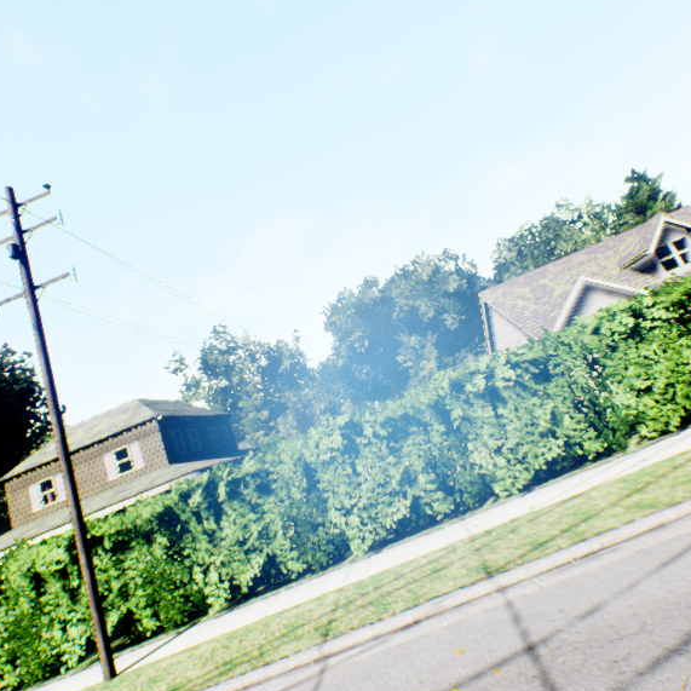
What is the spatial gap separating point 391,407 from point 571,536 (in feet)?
15.7

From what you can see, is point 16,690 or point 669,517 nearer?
point 669,517

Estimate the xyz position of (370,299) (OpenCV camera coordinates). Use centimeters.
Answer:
(410, -730, 6107)

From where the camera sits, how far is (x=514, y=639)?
4439 millimetres

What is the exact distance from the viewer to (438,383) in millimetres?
9924

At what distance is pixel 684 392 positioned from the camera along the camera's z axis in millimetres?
8688

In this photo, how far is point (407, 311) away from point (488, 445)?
183 feet

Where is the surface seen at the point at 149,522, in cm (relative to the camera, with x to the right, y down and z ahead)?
(-479, 432, 970)

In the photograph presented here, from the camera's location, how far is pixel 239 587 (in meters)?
10.3

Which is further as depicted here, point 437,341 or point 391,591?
point 437,341

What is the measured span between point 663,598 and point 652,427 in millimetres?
6058

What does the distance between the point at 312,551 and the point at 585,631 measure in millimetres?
6506

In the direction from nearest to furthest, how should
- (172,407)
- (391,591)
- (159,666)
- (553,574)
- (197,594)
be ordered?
1. (553,574)
2. (391,591)
3. (159,666)
4. (197,594)
5. (172,407)

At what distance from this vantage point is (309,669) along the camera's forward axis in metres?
5.60

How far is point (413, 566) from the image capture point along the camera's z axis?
287 inches

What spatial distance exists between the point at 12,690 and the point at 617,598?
14.5 m

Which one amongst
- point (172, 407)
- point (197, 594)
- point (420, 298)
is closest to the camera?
point (197, 594)

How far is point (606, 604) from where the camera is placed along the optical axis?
4366mm

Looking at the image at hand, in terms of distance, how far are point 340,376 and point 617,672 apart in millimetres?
54437

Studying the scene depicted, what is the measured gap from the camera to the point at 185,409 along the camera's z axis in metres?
28.7

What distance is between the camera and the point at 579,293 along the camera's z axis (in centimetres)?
1919

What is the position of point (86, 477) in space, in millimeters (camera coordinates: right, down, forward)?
(-15442, 7868, 23649)

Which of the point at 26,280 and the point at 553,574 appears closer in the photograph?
the point at 553,574
